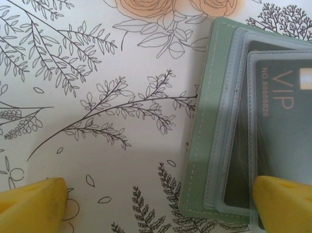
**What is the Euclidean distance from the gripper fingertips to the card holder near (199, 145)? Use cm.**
My estimate: 2.8cm.

